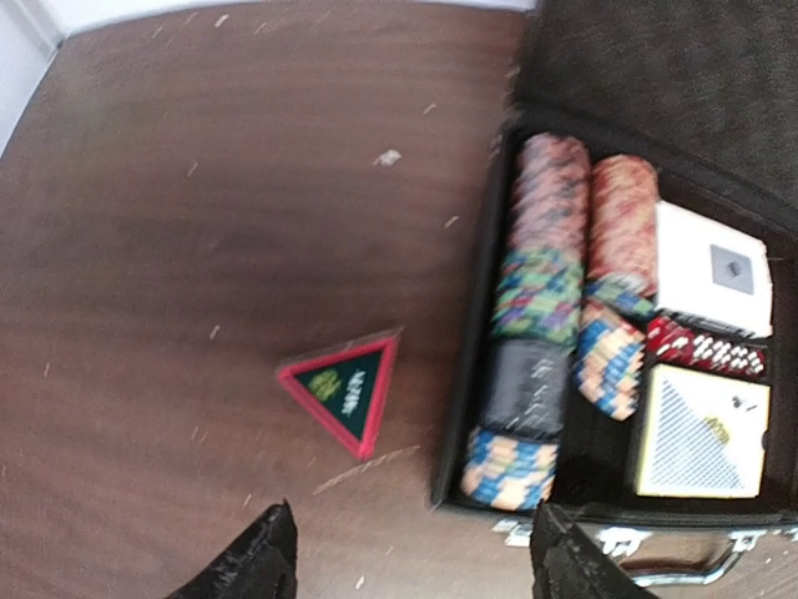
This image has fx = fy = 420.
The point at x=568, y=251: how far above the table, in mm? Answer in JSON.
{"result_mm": 45}
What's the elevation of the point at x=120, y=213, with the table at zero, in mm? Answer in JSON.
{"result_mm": 0}
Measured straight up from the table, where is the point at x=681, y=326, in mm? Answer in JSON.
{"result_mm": 20}
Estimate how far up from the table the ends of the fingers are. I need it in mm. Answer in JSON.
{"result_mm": 110}
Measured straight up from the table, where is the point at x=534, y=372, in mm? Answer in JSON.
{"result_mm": 41}
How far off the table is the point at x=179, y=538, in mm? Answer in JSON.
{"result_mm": 0}
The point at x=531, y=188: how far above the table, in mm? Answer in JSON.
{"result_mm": 40}
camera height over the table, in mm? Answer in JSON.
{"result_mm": 213}
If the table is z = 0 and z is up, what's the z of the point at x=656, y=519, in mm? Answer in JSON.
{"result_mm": 35}
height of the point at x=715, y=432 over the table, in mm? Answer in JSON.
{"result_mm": 28}
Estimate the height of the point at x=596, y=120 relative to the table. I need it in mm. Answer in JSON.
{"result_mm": 41}
